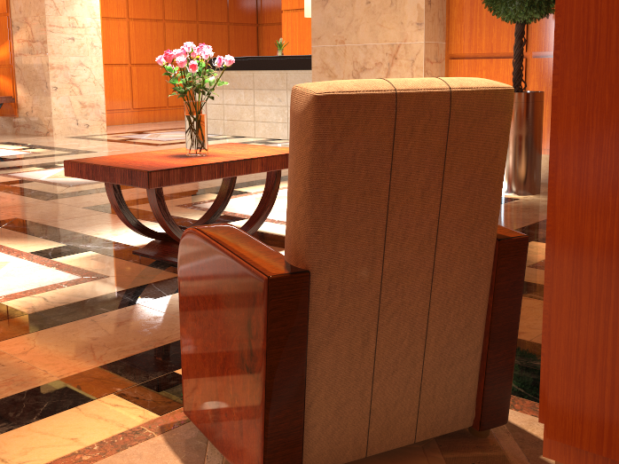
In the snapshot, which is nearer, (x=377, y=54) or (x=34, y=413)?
(x=34, y=413)

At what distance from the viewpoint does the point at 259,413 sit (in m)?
1.74

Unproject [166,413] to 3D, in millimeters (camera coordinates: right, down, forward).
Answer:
(-419, 531, 2317)

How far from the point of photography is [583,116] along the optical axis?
1203mm

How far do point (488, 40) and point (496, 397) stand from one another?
5.23 m

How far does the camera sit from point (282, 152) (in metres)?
4.30

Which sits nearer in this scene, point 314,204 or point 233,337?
point 314,204

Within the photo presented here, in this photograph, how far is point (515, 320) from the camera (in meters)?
2.03

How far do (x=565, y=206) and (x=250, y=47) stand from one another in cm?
1545

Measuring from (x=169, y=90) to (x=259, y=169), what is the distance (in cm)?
1118

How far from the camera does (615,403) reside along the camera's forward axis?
4.09ft

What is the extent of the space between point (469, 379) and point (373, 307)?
40 centimetres

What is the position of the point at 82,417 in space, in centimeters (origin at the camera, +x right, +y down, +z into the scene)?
(-66, 54, 230)

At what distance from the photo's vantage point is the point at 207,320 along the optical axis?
6.44ft

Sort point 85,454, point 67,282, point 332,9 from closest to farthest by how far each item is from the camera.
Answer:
point 85,454
point 67,282
point 332,9

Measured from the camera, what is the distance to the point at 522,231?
4.75 m

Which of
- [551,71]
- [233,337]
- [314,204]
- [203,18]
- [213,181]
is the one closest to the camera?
[314,204]

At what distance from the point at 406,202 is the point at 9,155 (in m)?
8.48

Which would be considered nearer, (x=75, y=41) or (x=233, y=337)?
(x=233, y=337)

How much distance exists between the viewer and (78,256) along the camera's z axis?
13.9ft

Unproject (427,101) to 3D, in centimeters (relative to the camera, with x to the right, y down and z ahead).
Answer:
(26, -28, 169)

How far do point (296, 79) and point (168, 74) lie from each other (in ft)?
21.7

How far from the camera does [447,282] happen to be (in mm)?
1883
